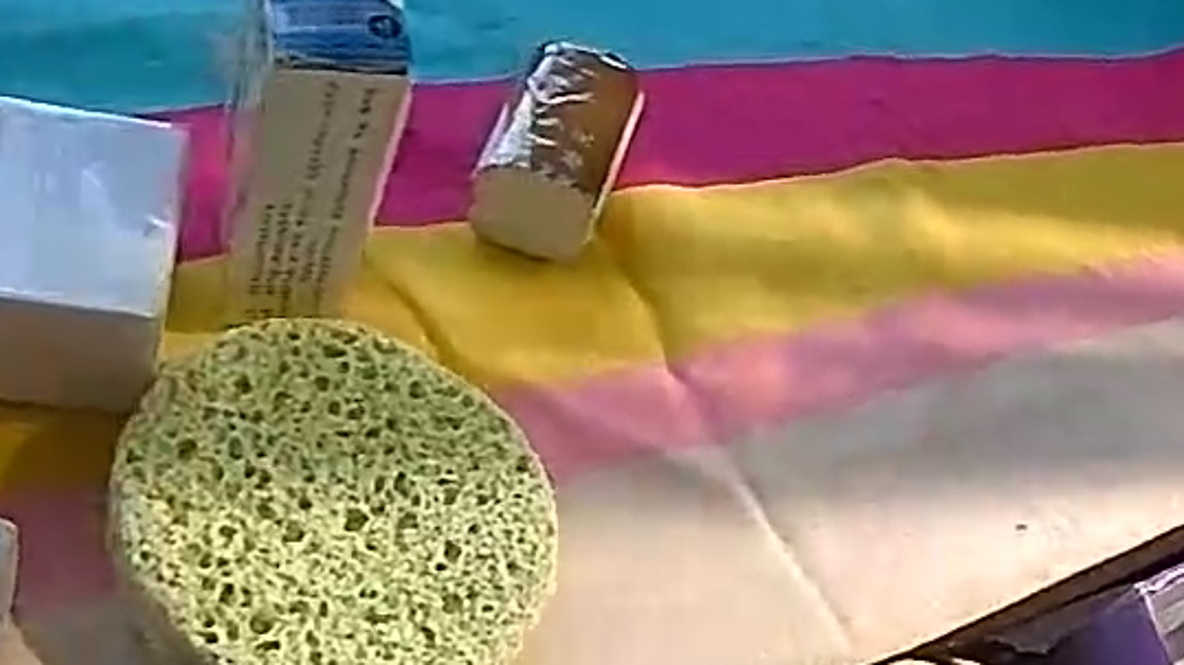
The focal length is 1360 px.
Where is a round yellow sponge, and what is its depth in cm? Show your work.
Location: (337, 538)
Endpoints: (132, 419), (516, 649)
Size in the image = √((516 − 132)² + (649 − 419)²) = 448 px
Real size ≈ 7.7 cm
Depth = focal length × real size / size in the image = 1360 × 7.7 / 448 = 23.4 cm
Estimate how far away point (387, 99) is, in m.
0.212
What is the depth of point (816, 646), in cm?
27.0
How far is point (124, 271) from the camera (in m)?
0.211
